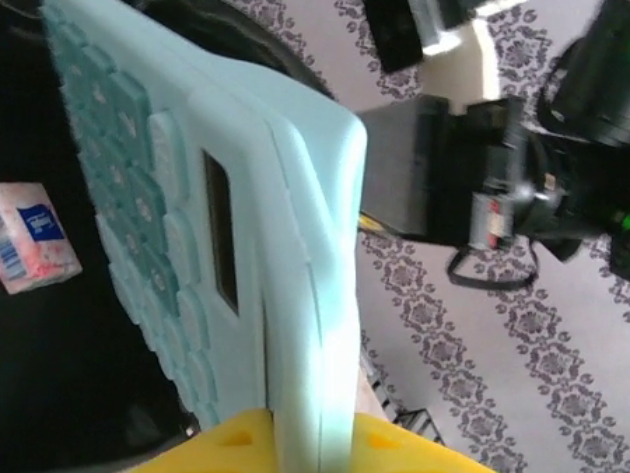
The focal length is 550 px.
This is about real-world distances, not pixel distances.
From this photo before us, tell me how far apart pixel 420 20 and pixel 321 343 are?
0.229 meters

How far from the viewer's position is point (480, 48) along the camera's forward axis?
0.846 ft

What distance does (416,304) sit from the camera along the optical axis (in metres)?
0.775

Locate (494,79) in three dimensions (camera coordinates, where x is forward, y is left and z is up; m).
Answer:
(0.265, -0.086, 0.075)

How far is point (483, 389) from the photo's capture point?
753 mm

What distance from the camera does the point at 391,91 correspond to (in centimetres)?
72.1

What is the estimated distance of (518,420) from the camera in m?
0.737

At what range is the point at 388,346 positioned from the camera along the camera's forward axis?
0.814 meters

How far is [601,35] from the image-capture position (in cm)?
26.5

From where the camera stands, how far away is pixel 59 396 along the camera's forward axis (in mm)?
354

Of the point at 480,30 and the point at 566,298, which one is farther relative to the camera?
the point at 566,298

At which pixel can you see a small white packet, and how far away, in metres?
[24, 235], 0.372 metres

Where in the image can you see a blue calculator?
(206, 213)

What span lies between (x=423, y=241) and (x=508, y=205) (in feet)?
0.134

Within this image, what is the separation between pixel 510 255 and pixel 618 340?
0.515 feet

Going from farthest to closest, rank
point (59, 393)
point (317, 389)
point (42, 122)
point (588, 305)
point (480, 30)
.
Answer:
point (588, 305) > point (42, 122) > point (59, 393) > point (480, 30) > point (317, 389)

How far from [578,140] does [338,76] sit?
51.0cm

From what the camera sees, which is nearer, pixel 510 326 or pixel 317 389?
pixel 317 389

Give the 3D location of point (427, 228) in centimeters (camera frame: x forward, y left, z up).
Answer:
(24.9, -5.1, 0.3)
